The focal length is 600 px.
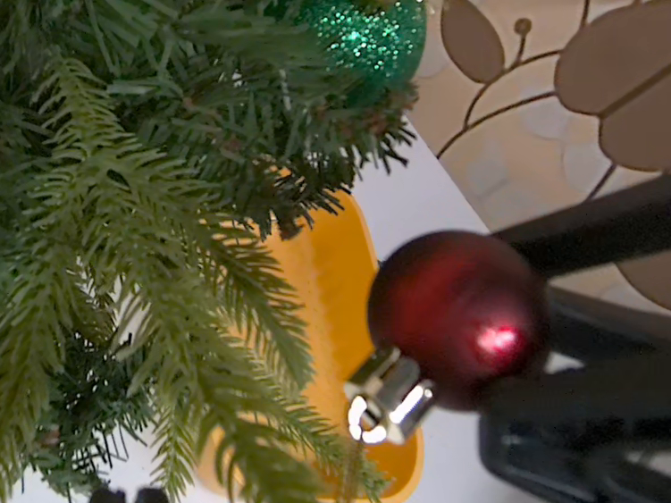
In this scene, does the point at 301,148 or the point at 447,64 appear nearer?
the point at 301,148

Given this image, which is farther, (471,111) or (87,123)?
(471,111)

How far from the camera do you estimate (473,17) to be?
0.749 meters

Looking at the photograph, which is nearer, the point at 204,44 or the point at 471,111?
the point at 204,44

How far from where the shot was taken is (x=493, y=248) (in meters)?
0.115

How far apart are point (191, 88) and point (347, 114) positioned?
0.041 m

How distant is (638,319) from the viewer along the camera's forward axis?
0.437 ft

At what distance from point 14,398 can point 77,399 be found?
68 millimetres

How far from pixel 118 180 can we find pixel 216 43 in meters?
0.044

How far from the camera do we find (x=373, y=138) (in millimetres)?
153

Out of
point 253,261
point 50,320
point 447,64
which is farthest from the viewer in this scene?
point 447,64

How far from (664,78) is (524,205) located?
0.576 feet

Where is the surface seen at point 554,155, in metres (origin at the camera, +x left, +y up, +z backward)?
(-0.218, 0.102, -0.752)

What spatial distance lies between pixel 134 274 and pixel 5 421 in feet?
0.125

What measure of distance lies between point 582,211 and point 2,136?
131 mm

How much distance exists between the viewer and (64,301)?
12.4 centimetres

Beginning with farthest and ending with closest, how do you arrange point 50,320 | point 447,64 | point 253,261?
point 447,64 > point 253,261 > point 50,320

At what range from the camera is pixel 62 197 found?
0.423 feet

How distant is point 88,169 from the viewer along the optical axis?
13.6cm

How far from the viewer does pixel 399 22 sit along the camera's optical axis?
0.593ft

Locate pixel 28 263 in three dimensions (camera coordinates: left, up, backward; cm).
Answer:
(6.7, -0.3, -12.0)

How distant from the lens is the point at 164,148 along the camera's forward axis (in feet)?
0.495

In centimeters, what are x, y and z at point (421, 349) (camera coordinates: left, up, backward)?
(-1.2, -1.5, -11.1)
